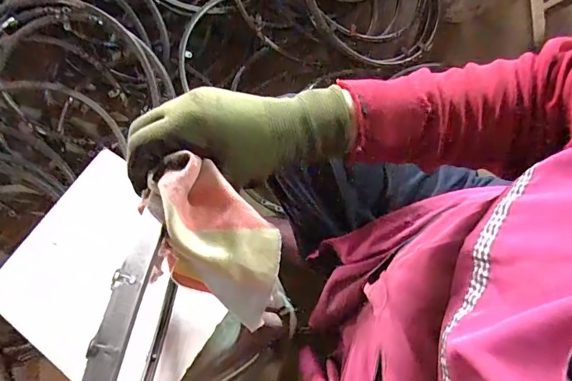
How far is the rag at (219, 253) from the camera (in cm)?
27.2
